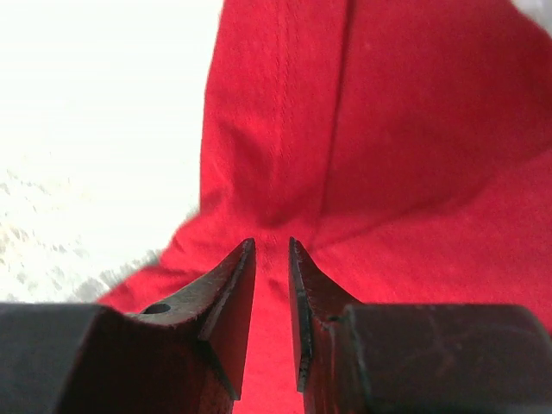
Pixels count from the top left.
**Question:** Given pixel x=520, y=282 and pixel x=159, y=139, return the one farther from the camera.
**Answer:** Out of pixel x=520, y=282 and pixel x=159, y=139, the one further from the camera is pixel x=159, y=139.

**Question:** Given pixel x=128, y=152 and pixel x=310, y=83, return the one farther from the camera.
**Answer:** Out of pixel x=128, y=152 and pixel x=310, y=83, the one further from the camera is pixel x=128, y=152.

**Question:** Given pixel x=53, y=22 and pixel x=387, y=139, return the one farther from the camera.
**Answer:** Out of pixel x=53, y=22 and pixel x=387, y=139, the one further from the camera is pixel x=53, y=22.

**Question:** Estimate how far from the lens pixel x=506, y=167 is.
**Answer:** The picture puts pixel x=506, y=167 at a depth of 129mm.

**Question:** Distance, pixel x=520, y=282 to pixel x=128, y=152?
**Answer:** The distance of pixel x=520, y=282 from pixel x=128, y=152 is about 202mm.

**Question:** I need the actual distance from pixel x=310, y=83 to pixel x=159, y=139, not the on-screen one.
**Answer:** Measured in 3D, the distance from pixel x=310, y=83 to pixel x=159, y=139 is 86mm.

